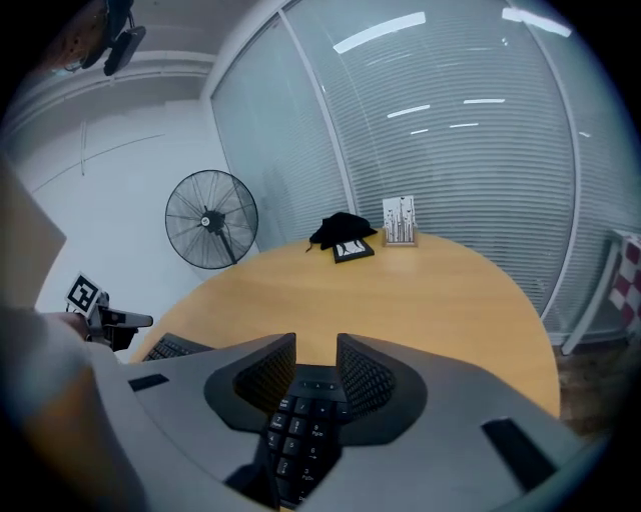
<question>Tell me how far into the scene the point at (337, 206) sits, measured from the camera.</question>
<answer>31.7 in</answer>
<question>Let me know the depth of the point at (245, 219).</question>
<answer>44.7 in</answer>
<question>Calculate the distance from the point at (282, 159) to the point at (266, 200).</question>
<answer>13.9 in</answer>
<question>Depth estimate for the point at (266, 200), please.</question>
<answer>43.2 in</answer>
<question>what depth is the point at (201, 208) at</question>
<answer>38.7 in</answer>
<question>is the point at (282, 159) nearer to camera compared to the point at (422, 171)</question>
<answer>no</answer>
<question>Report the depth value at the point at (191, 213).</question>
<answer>37.3 in</answer>
